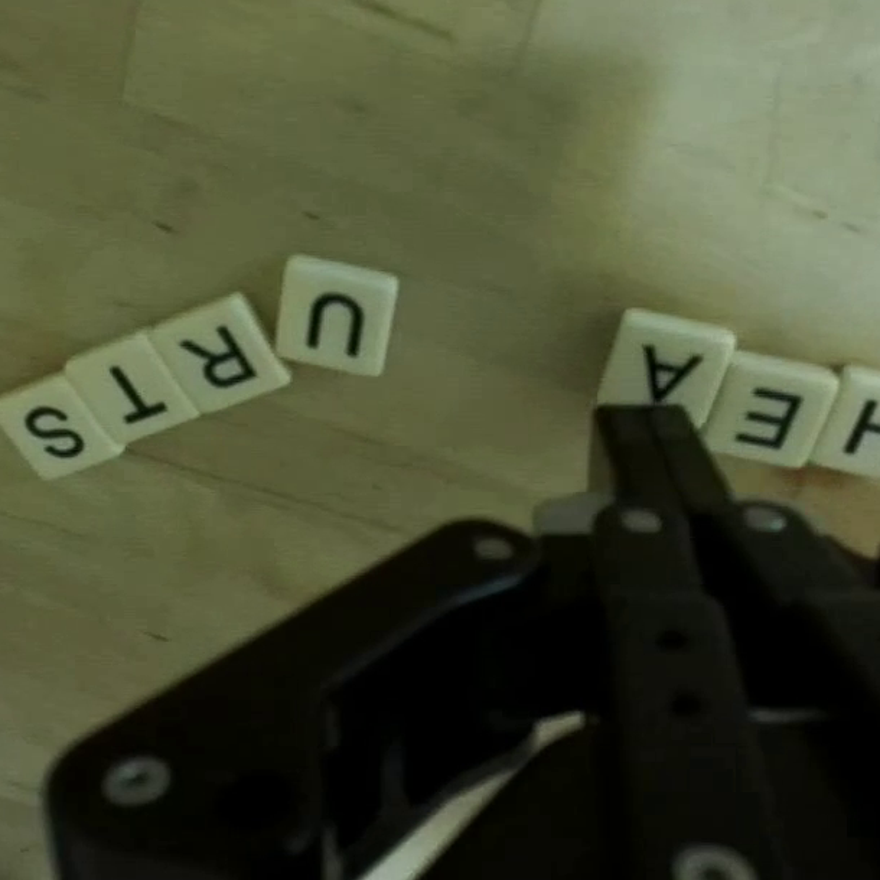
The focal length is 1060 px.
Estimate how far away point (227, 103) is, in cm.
16.3
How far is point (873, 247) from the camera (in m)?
0.165
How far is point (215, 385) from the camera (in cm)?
18.6
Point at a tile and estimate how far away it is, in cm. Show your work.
Location: (671, 351)
Edges: (609, 353), (722, 381)
Apparent size = √((722 - 609)² + (381 - 353)²) = 116 px
Physical size ≈ 2.0 cm
Depth = focal length × physical size / apparent size = 1060 × 2.0 / 116 = 18.3 cm
